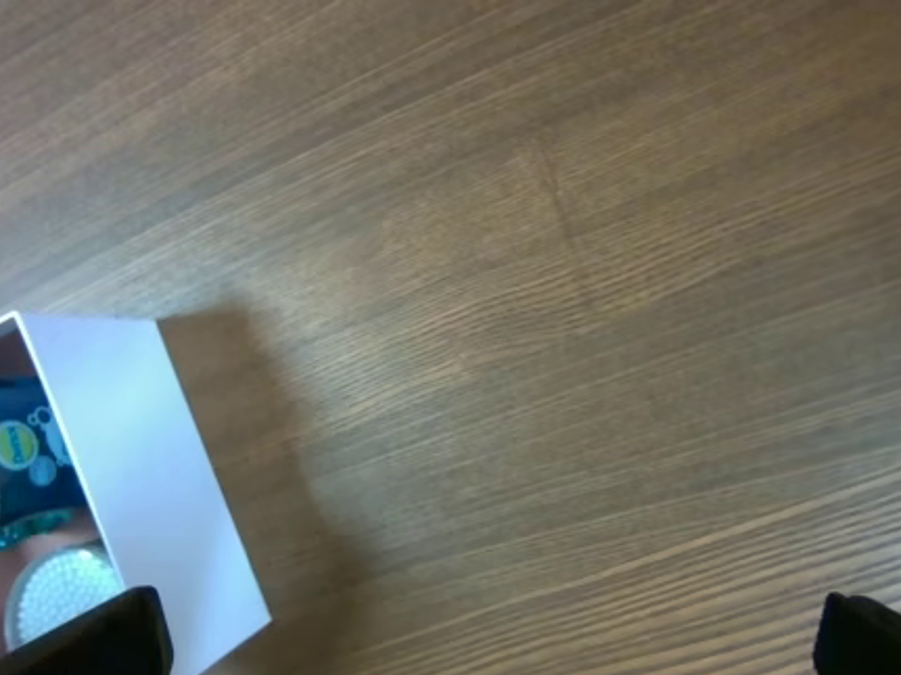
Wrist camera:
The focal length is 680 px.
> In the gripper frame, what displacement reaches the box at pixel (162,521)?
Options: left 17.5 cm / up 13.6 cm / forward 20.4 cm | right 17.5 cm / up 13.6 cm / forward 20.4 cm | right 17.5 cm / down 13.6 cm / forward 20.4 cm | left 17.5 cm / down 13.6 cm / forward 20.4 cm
left 17.5 cm / down 13.6 cm / forward 20.4 cm
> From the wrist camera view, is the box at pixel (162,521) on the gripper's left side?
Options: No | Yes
Yes
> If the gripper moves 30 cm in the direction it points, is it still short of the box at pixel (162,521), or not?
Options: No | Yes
No
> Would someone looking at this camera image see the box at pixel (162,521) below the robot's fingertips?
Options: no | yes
no
